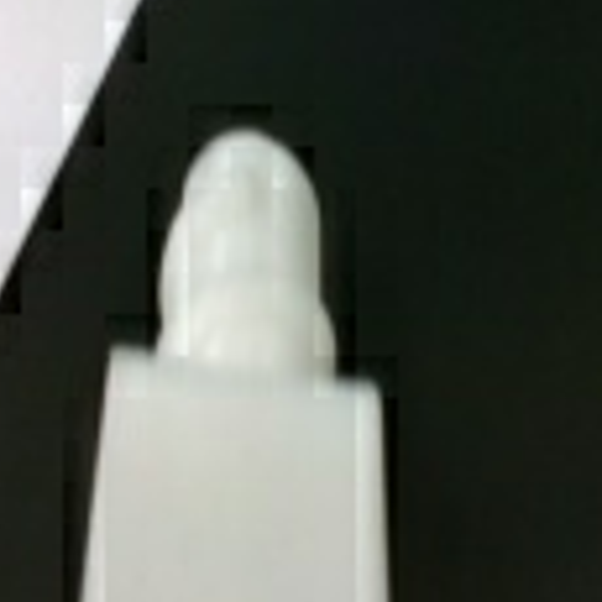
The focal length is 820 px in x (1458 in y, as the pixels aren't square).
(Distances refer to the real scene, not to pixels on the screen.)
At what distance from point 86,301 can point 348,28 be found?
6.0cm

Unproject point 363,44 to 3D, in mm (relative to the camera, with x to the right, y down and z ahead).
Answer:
(12, -28, 158)

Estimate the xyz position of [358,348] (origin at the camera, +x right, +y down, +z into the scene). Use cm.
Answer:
(0.9, 0.4, 13.3)

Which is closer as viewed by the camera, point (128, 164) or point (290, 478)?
point (290, 478)

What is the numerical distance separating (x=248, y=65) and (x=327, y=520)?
7.3 centimetres

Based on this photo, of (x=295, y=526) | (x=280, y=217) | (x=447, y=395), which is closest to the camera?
(x=295, y=526)

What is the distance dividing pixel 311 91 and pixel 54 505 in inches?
2.49

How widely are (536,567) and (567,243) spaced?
3.8 centimetres

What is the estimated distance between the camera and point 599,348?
0.139 metres

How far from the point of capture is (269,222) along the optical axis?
11.0 centimetres

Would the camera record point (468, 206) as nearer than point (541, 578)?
No

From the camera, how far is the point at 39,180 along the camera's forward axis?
0.449 feet

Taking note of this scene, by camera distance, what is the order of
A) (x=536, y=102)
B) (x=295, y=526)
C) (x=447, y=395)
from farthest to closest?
1. (x=536, y=102)
2. (x=447, y=395)
3. (x=295, y=526)

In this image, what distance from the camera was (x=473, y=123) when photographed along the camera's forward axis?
6.06 inches

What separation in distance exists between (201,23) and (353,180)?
0.034m

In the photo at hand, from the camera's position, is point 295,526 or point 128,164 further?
point 128,164

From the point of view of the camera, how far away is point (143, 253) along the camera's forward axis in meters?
0.134

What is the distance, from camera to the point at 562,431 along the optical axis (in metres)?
0.132

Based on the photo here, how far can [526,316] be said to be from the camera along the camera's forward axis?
0.457 feet

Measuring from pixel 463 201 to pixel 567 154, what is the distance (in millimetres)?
22

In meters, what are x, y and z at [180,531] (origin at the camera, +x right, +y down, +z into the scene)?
(-0.013, 0.014, 0.089)

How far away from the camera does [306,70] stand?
0.504 feet

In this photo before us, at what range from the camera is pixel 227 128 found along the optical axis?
0.479 ft
